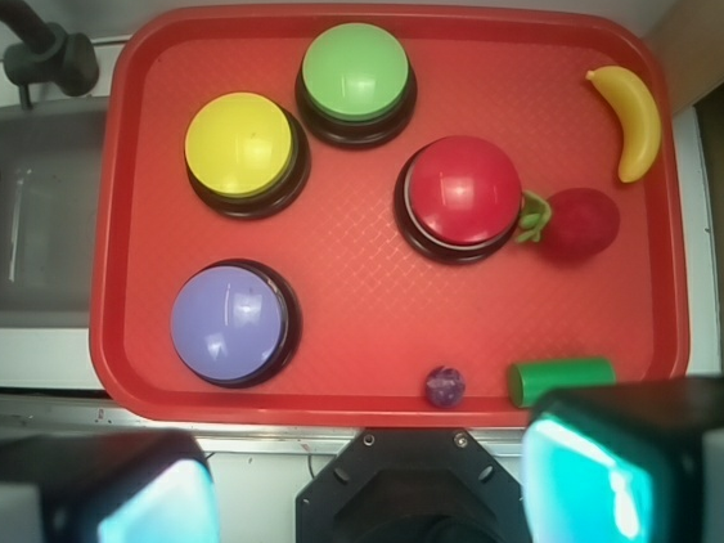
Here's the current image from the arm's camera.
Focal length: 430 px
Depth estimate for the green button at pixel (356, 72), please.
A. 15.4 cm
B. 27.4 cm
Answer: B
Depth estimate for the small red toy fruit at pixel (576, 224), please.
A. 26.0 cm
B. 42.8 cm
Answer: A
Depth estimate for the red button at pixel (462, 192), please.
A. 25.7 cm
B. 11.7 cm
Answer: A
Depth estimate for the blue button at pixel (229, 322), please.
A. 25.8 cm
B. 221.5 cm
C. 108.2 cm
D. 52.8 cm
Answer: A
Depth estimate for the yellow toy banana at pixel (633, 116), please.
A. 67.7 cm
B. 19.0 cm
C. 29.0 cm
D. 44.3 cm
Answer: C
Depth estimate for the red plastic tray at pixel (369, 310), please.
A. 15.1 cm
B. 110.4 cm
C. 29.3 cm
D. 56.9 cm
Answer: C
